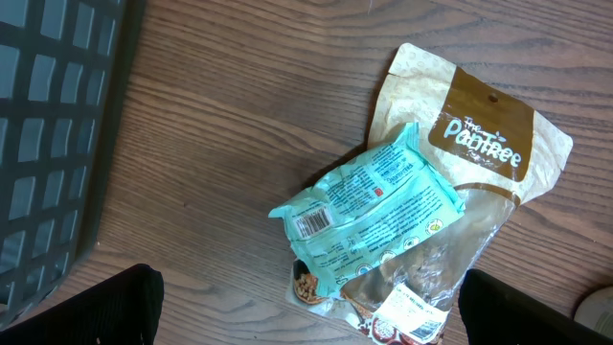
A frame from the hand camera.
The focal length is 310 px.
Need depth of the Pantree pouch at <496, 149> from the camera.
I'd say 20.9 centimeters.
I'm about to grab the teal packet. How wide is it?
Looks like 7.4 centimeters.
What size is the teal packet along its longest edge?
About 11.7 centimeters.
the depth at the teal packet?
21.8 centimeters, roughly.
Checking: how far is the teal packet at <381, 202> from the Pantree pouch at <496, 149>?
8.5 centimeters or so.
